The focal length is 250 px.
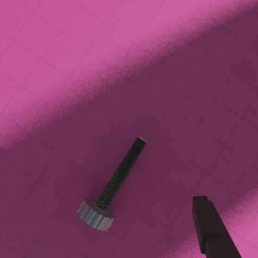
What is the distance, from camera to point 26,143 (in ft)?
0.464

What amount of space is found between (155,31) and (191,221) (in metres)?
0.109

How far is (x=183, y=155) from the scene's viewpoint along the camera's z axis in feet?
0.458

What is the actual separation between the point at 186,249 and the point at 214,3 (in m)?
0.141

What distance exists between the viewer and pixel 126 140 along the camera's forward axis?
0.461 feet

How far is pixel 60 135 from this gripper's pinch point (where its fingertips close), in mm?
52

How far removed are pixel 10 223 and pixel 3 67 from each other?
0.086 metres

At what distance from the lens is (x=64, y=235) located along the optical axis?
0.456 ft

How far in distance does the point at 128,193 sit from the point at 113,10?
10.4cm

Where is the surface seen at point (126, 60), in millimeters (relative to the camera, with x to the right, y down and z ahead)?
(-1, -39, 142)

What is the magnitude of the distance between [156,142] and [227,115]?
0.142ft

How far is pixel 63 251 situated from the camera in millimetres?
139

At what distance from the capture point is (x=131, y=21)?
143 millimetres

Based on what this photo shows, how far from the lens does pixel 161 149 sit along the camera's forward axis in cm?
14.0

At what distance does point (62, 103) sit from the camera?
0.142 m

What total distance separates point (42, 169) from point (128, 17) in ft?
0.322

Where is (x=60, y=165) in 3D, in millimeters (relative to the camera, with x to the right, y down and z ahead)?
(-38, 20, 141)

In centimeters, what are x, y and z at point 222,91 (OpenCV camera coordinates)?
(5.4, -2.2, 14.1)

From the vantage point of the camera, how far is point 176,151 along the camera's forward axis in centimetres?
14.0
